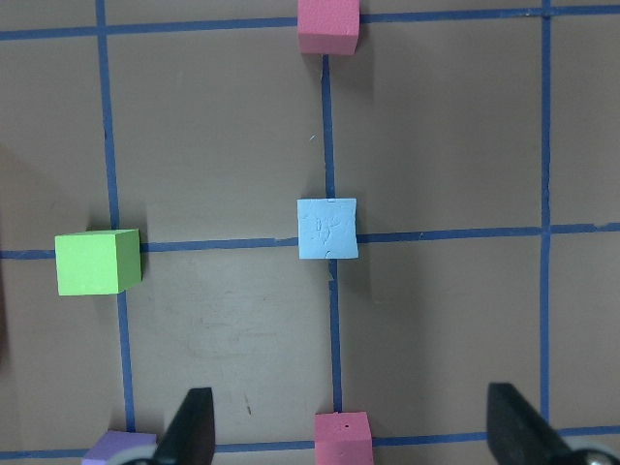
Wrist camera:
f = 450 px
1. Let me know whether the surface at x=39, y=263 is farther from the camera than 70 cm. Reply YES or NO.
NO
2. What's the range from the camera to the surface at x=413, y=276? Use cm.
approximately 51 cm
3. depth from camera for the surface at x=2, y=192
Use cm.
approximately 50 cm
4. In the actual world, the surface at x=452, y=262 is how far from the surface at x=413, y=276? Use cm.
approximately 5 cm
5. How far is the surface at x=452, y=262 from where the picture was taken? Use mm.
approximately 511 mm
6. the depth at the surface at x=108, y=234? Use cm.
approximately 45 cm
